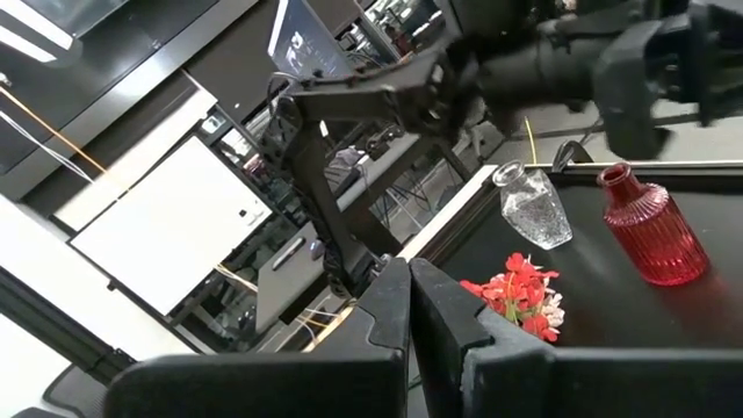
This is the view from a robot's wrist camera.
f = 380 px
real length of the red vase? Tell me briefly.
Best guess, 5.3 inches.
